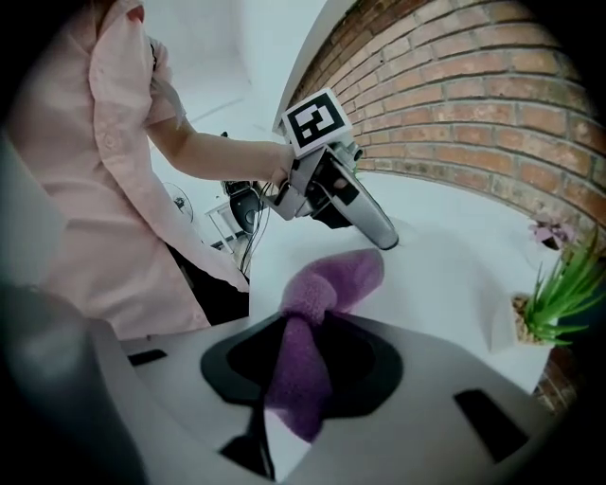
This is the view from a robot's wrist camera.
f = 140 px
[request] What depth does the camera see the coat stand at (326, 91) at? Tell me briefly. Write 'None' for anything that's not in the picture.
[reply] None
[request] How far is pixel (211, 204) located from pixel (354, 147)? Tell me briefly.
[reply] Roughly 95.5 in in a straight line.
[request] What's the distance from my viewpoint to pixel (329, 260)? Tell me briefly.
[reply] Somewhere near 5.0 in.
